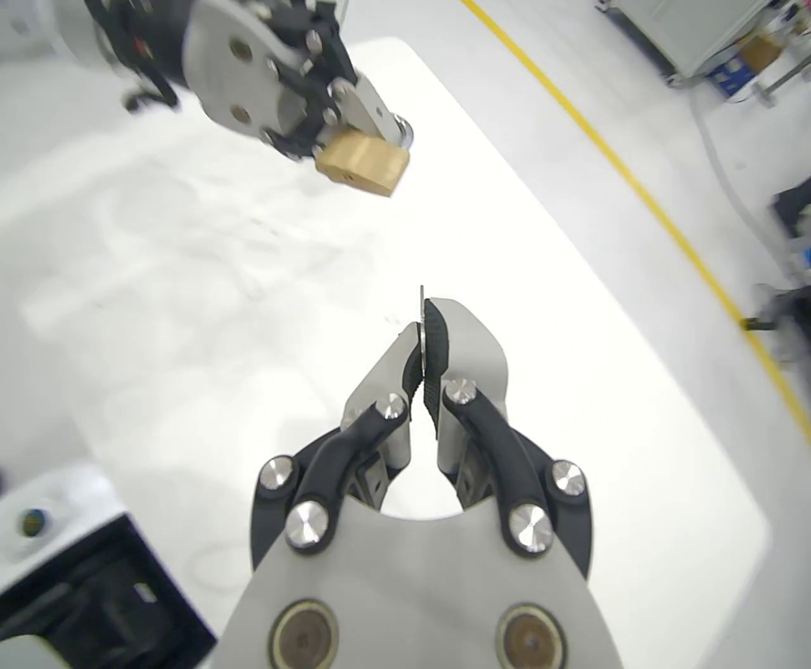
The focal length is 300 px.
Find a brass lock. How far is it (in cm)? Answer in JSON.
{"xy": [363, 162], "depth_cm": 15.8}
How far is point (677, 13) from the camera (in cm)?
191.2
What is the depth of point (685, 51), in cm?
201.7
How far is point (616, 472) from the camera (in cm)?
36.1
